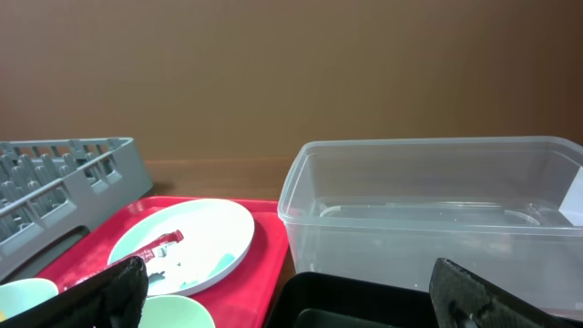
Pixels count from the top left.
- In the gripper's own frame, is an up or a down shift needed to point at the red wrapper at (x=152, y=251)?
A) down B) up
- A
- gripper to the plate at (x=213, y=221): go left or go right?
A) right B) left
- B
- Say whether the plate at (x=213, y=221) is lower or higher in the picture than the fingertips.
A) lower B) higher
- B
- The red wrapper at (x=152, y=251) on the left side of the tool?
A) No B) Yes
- B
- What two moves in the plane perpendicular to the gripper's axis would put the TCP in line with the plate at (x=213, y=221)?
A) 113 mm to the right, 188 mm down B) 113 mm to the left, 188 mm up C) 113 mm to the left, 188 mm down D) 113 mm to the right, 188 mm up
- C
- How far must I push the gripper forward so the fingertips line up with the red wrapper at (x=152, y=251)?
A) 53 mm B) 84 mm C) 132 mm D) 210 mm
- D
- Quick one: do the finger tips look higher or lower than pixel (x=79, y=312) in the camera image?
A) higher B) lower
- A
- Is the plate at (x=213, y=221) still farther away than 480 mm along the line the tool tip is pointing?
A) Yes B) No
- B
